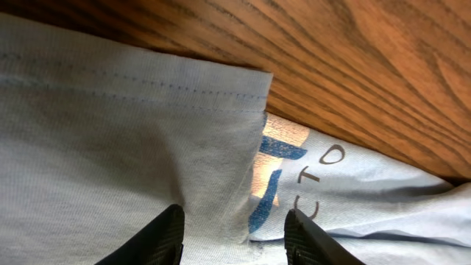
<question>What's the lateral misalignment of the cloth located at (133,138) relative to the jaws?
Options: left: 3.5 cm | right: 3.5 cm</question>
<answer>left: 3.5 cm</answer>
<question>Where along the depth axis is the cloth located at (133,138), counting from the camera?
Options: 13.6 cm | 8.4 cm</question>
<answer>8.4 cm</answer>
<question>Find the gripper-frame vertical offset from the pointing axis to the cloth located at (133,138).
Options: up: 3.3 cm | down: 3.3 cm</question>
<answer>up: 3.3 cm</answer>
